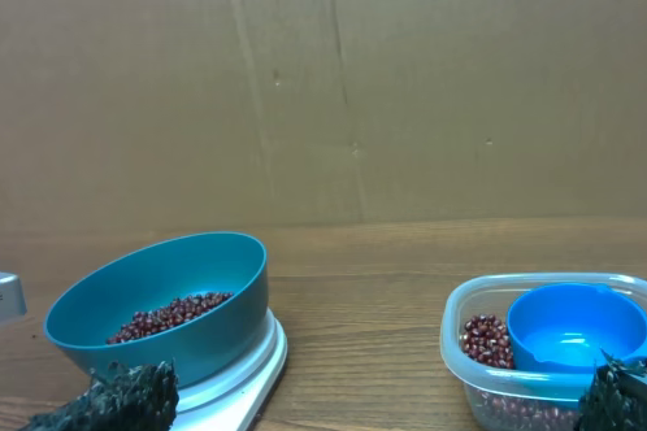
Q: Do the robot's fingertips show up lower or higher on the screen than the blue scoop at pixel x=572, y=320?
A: lower
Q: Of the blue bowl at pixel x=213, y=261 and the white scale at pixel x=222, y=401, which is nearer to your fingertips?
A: white scale
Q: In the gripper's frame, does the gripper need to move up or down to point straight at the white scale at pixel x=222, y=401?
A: down
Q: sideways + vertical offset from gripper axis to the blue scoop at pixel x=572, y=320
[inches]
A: right 5.5, then down 4.8
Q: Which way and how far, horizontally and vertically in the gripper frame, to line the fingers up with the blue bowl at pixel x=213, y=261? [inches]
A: left 6.8, then down 5.1
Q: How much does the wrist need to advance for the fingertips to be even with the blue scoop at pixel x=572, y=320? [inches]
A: 7.6
